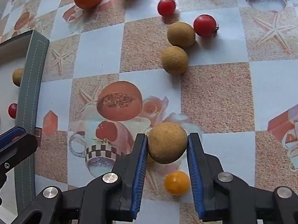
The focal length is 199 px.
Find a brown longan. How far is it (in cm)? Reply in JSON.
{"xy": [167, 143], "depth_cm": 11.1}
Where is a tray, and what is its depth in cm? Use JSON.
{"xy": [33, 76], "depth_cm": 22.7}
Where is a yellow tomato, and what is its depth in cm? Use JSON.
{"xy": [176, 182], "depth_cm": 15.0}
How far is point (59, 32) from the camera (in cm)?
25.6
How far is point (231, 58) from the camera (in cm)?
18.0
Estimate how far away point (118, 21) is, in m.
0.23
